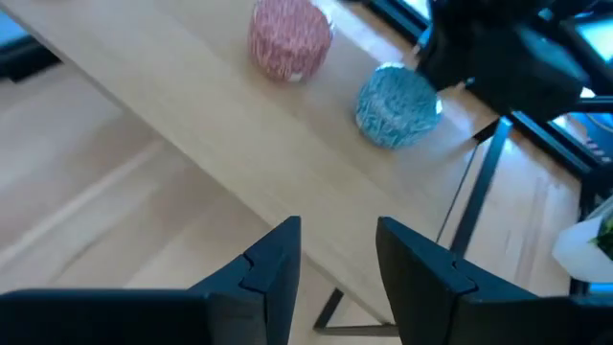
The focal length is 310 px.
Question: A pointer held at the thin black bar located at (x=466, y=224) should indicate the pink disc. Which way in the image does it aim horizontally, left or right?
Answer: left

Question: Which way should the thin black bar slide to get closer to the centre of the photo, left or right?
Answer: left

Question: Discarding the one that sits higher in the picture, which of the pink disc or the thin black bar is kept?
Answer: the thin black bar

